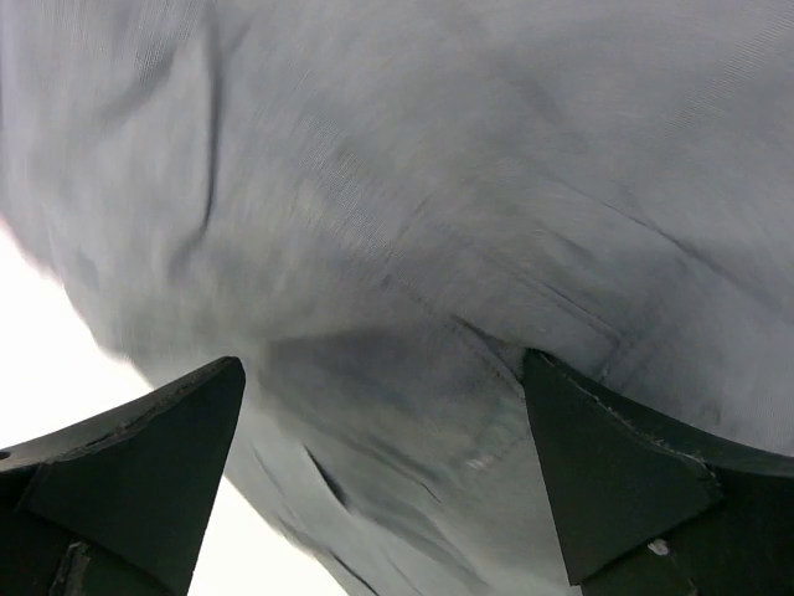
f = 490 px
Would a 1 inch advance of the TCP along its approach vector fall short of the cloth at pixel x=370, y=199?

Yes

